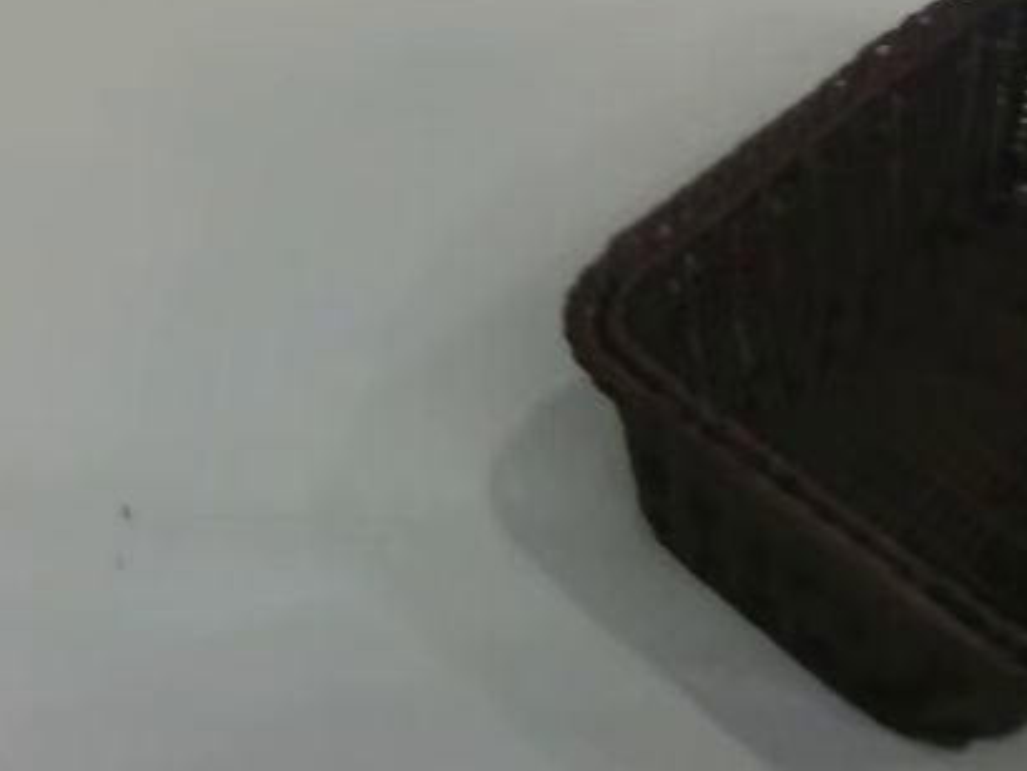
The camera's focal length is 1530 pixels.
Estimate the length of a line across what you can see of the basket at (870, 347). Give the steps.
Physical size ≈ 21.2 cm
Edge pixels: (862, 53), (862, 706)
Apparent size = 706 − 53 = 653 px
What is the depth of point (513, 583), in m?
0.510
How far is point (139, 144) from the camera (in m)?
0.616
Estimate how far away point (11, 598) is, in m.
0.500
